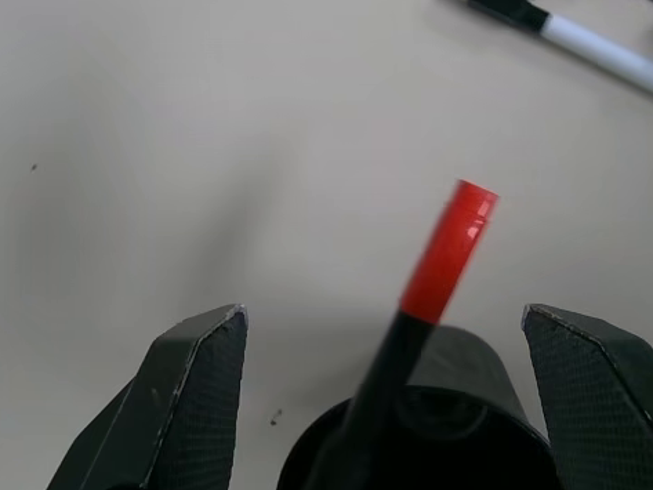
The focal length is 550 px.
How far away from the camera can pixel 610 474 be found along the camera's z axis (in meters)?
0.071

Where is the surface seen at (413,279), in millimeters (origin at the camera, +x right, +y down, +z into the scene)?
(19, 8, 119)

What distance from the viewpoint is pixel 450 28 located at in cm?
22.2

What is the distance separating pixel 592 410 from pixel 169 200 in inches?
8.83

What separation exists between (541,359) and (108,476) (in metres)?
0.076

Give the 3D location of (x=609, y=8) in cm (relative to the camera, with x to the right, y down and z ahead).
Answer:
(10.7, -8.9, 20.9)

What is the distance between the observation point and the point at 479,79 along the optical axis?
0.222 meters

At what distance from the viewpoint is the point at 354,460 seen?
0.423ft

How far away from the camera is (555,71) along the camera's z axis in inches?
8.46

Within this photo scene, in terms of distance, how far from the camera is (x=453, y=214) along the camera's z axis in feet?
0.370

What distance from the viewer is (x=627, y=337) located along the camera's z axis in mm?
77

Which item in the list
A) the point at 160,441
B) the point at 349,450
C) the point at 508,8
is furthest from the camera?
the point at 508,8

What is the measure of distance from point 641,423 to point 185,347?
5.9 centimetres

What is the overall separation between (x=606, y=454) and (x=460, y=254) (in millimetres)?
50

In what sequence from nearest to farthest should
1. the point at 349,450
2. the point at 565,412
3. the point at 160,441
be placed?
the point at 160,441
the point at 565,412
the point at 349,450

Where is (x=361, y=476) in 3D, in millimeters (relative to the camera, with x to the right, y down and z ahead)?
(8, 57, 130)

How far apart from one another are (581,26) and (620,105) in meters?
0.034

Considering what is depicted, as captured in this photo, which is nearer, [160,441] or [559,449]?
[160,441]

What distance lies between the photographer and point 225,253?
25.9cm

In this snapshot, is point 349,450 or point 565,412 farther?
point 349,450

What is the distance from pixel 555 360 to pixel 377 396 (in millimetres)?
46

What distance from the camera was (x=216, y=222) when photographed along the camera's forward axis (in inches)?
10.21

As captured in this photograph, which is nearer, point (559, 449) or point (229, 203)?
point (559, 449)
